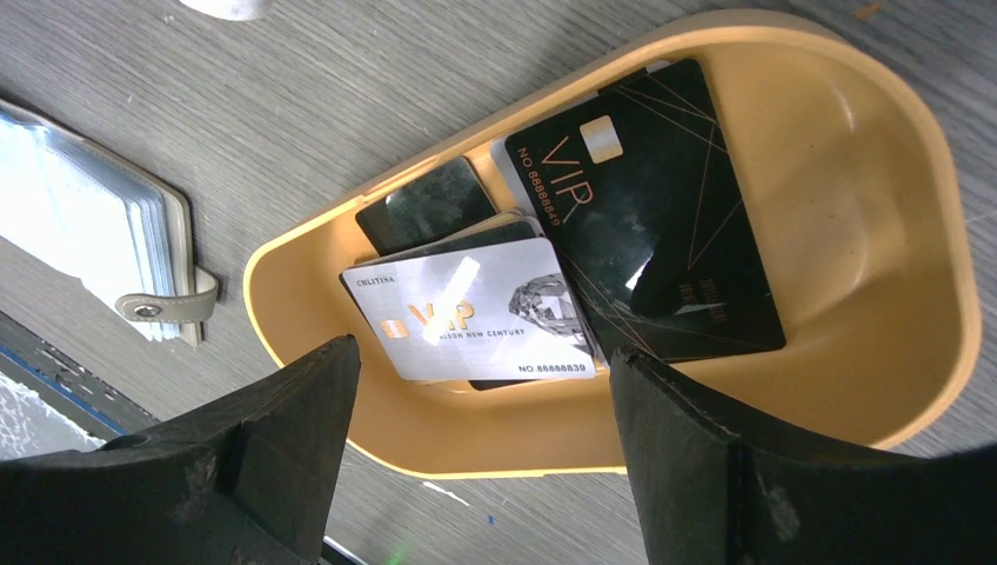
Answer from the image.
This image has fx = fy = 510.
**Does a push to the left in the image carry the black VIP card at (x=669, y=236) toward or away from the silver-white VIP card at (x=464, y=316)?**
toward

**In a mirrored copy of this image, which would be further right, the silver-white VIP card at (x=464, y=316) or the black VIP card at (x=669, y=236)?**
the silver-white VIP card

